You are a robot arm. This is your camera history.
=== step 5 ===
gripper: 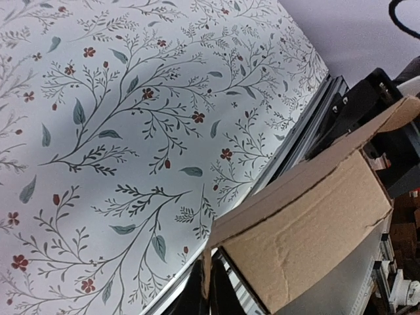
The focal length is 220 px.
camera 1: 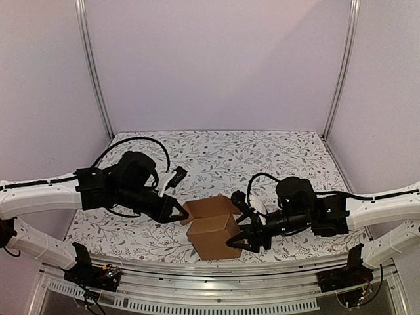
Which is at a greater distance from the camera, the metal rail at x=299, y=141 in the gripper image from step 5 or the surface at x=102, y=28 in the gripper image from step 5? metal rail at x=299, y=141 in the gripper image from step 5
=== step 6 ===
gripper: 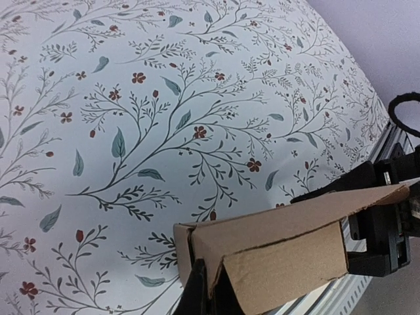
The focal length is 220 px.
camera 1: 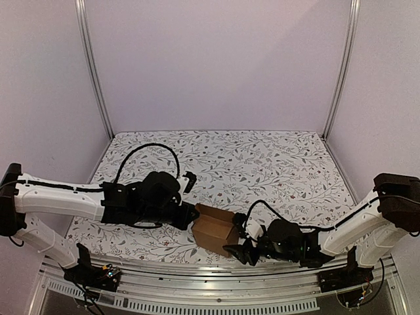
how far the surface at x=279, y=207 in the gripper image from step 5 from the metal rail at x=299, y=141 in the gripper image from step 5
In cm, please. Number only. 32.2
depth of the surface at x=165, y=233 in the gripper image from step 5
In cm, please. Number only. 24.0
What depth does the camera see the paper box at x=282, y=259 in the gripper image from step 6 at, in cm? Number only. 11.3
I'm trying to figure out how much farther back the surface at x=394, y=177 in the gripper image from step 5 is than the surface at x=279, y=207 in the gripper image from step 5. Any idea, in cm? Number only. 2.9
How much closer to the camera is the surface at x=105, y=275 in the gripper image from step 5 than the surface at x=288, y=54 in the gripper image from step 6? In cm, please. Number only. 15.7
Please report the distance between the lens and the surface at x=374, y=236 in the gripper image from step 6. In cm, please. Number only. 15.5
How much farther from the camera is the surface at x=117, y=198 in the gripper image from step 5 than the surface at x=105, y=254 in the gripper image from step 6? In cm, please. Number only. 4.6
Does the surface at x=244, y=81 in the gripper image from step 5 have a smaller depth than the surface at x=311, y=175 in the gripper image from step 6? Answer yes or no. no
